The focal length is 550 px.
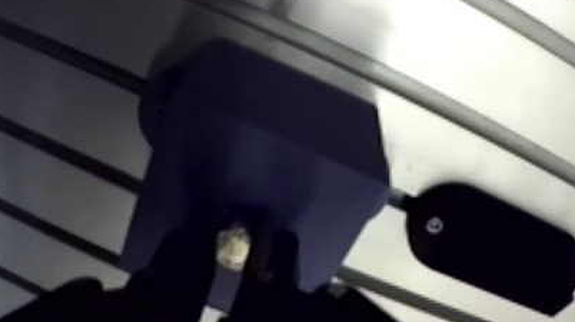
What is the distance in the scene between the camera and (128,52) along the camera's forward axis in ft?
0.778

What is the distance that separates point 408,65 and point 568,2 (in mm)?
78

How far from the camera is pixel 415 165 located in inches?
9.72

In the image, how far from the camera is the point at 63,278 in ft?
0.971

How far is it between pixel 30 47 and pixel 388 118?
17.3cm

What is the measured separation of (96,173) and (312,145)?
0.142 m

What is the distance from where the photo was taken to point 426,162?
0.805 ft

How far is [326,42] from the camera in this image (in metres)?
0.234

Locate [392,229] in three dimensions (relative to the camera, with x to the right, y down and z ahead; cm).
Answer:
(5.1, 3.3, 26.2)

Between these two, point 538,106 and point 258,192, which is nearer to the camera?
point 258,192

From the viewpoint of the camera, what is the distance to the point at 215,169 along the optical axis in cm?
17.3

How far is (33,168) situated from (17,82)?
1.84 inches

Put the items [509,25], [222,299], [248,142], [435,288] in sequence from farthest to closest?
[435,288], [509,25], [222,299], [248,142]

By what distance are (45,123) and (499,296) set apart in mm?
243

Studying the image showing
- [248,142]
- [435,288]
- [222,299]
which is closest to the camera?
[248,142]

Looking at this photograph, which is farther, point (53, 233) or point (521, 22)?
point (53, 233)

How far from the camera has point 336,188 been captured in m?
0.173

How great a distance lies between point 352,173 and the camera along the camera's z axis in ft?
0.559

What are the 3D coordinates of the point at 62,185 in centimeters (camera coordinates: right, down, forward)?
(-11.8, 1.2, 27.0)

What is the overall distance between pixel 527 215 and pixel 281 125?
14.3 centimetres

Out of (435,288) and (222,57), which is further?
(435,288)

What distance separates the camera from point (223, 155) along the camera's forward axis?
0.171m

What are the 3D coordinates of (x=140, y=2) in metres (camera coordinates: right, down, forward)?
(-0.065, -0.069, 0.227)
